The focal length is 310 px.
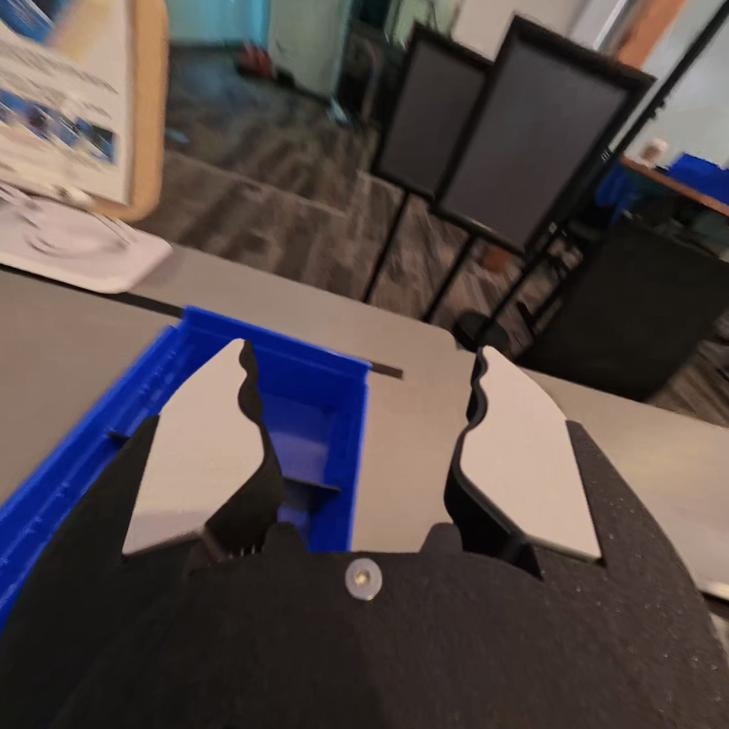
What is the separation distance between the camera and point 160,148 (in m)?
0.334

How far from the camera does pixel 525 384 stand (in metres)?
0.098

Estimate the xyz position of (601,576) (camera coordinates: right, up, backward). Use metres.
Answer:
(0.041, -0.037, -0.053)

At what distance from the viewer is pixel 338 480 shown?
0.306m

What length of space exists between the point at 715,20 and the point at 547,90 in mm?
1195

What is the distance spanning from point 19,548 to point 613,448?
0.841m

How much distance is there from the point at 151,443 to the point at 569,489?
97 mm

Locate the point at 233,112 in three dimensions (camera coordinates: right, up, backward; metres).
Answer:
(-1.551, 2.980, -3.652)

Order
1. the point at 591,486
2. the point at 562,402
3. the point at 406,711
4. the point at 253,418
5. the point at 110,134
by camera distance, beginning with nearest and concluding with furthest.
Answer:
the point at 406,711 < the point at 591,486 < the point at 253,418 < the point at 110,134 < the point at 562,402

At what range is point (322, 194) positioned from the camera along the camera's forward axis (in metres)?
2.853

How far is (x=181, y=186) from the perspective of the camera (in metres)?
2.140

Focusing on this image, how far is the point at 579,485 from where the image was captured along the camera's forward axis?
68mm

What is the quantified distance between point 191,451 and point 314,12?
24.891 feet

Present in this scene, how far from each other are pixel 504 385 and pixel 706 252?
109.4 centimetres

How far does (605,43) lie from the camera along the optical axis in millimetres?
3040

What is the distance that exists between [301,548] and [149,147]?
1.439 ft

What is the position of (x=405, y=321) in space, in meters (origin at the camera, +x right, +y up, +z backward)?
(0.084, 0.088, -0.630)

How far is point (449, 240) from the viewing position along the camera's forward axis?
310.4 cm

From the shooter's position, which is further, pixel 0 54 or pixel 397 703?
pixel 0 54

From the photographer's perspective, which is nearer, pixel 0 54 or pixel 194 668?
pixel 194 668

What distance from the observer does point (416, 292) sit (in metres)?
2.191

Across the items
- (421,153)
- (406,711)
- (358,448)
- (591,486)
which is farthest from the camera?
(421,153)
